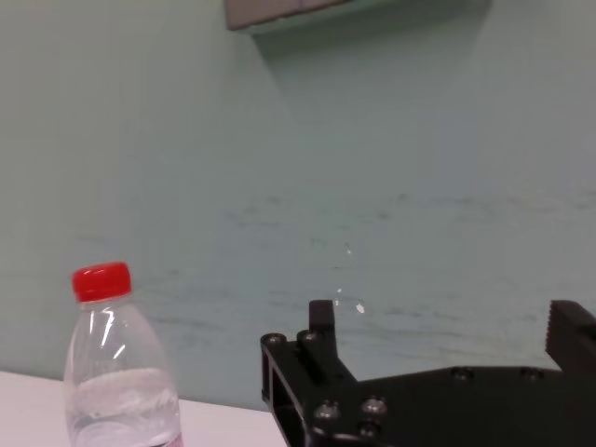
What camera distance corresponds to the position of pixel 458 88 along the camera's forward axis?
0.474 metres

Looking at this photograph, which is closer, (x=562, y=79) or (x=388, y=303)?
(x=562, y=79)

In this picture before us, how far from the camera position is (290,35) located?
548 millimetres

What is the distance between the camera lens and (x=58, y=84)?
742 millimetres

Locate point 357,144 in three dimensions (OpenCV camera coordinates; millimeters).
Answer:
(48, -82, 532)

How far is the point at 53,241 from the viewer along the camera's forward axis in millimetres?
815

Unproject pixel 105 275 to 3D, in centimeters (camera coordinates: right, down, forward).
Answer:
(-11.5, 2.5, 32.6)

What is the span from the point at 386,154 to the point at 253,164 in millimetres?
153

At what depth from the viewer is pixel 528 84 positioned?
44.6 cm

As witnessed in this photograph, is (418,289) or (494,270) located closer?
(494,270)

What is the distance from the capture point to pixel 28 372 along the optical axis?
91.3cm

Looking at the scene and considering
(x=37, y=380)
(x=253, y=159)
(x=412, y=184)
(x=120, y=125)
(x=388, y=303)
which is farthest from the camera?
(x=37, y=380)

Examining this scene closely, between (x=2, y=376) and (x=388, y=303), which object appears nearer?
(x=388, y=303)

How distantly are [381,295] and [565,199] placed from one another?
0.617 feet

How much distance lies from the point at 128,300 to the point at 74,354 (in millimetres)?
42

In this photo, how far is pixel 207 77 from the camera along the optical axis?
1.998 feet

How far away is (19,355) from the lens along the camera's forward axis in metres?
0.919

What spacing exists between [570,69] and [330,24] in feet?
0.698

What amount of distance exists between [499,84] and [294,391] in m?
0.400

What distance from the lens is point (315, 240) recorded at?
22.78 inches

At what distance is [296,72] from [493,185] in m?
0.216

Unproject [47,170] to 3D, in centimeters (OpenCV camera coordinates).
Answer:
(-36.0, -8.4, 79.1)

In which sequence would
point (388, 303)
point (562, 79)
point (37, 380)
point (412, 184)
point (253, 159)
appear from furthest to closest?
point (37, 380) → point (253, 159) → point (388, 303) → point (412, 184) → point (562, 79)
